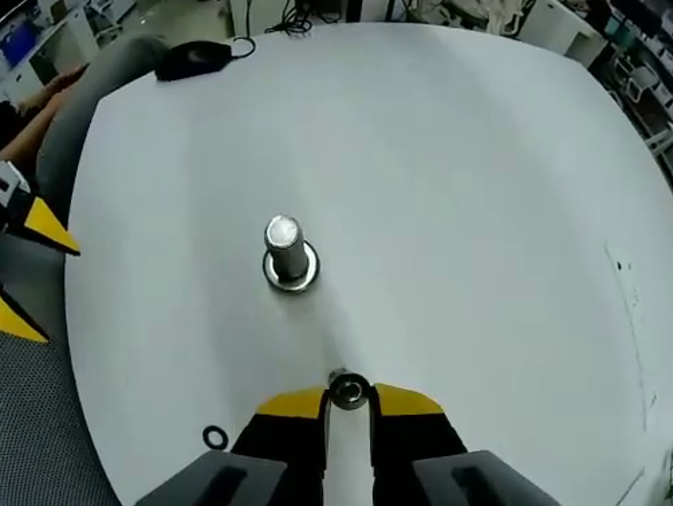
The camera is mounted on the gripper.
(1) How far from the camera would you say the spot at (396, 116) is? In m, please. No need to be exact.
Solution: 0.25 metres
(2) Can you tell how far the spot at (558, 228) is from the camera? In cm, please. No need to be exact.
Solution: 22 centimetres
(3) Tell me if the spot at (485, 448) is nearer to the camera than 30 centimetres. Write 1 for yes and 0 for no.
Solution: 1
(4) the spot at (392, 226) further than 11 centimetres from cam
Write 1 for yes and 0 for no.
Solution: 1
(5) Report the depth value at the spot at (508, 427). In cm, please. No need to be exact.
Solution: 16 centimetres
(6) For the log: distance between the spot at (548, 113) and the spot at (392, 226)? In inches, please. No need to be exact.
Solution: 14 inches
